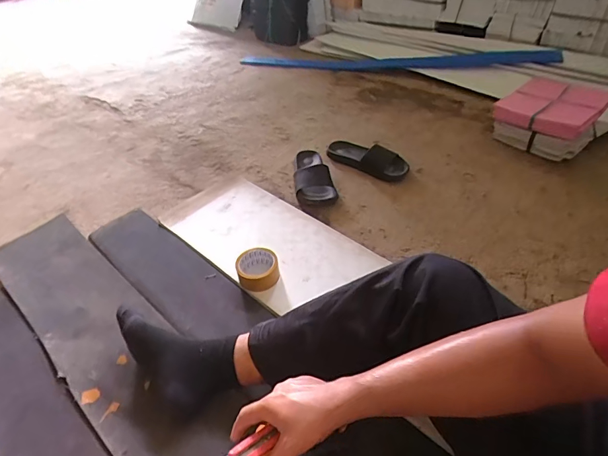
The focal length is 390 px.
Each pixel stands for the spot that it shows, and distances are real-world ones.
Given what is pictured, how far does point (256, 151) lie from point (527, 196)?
79.2 cm

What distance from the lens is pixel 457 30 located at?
1.70 meters

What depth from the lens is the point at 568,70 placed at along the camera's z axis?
1.43m

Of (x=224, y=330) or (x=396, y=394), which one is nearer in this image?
(x=396, y=394)

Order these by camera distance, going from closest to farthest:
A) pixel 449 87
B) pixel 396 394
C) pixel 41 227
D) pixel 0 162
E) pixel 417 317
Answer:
pixel 396 394, pixel 417 317, pixel 41 227, pixel 0 162, pixel 449 87

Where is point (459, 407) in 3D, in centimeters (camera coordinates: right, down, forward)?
(17.0, 19.6, 42.5)

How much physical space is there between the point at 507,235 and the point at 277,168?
26.01 inches

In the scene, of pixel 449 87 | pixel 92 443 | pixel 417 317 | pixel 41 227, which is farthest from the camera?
pixel 449 87

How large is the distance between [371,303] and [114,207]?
858 mm

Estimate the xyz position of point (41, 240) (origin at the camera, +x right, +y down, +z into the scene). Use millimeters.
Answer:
(-680, 32, 1009)

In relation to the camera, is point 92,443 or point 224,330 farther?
point 224,330

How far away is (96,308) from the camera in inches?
32.89

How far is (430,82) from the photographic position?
58.43 inches

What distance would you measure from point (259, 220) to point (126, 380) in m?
0.47

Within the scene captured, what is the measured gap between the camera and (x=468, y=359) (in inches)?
16.38

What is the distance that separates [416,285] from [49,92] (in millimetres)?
1808

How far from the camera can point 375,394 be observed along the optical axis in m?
0.45

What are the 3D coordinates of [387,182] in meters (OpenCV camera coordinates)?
(0.234, -0.127, 1.090)

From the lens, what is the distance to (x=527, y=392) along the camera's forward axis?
394 millimetres

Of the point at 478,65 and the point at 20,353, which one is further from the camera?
the point at 478,65

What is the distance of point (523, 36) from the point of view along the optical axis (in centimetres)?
153.4

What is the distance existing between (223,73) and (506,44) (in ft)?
3.89

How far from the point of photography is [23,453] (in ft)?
2.10
